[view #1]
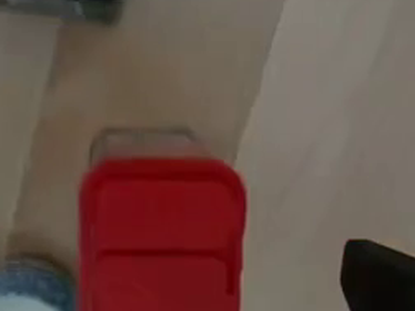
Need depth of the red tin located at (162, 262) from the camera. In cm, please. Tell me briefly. 15.0 centimetres or so.
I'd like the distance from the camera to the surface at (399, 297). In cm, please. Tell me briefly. I'd estimate 9.5 centimetres.
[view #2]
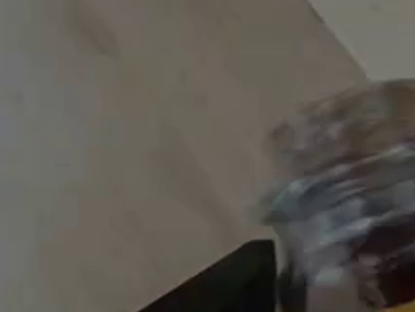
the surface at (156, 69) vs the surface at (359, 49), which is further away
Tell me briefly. The surface at (156, 69), it's more distant.
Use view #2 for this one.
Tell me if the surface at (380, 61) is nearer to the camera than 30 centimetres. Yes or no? Yes.
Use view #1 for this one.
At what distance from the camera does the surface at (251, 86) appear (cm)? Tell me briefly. I'd say 23.2 centimetres.
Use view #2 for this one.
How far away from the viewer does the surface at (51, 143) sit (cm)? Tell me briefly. 16.6 centimetres, roughly.
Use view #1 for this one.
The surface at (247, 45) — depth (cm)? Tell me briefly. About 22.9 centimetres from the camera.
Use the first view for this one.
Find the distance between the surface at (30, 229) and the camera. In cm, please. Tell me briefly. I'd estimate 22.4 centimetres.
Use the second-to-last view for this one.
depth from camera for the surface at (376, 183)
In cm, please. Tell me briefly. About 24.9 centimetres.
